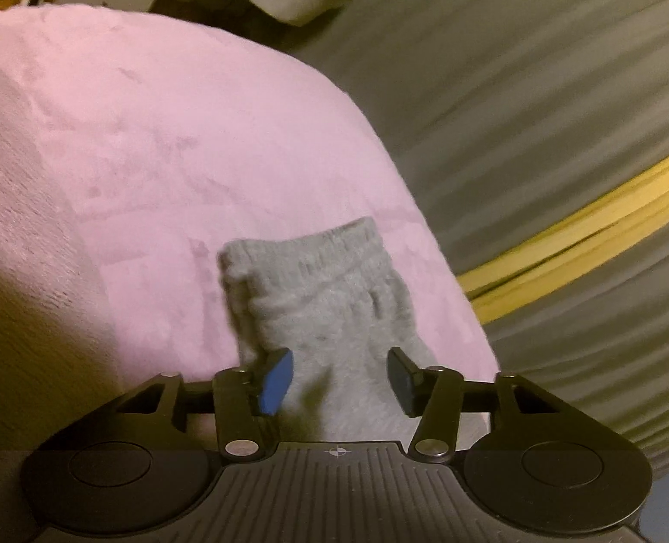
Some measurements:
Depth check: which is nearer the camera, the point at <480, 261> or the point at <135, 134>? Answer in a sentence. That's the point at <135, 134>.
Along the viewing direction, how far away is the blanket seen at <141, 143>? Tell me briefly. Depth: 0.212 metres.
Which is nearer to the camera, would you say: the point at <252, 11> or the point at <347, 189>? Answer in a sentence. It's the point at <347, 189>.
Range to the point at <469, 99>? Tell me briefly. Maybe 1.058 metres.
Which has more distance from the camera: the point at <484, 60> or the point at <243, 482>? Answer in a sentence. The point at <484, 60> is further away.
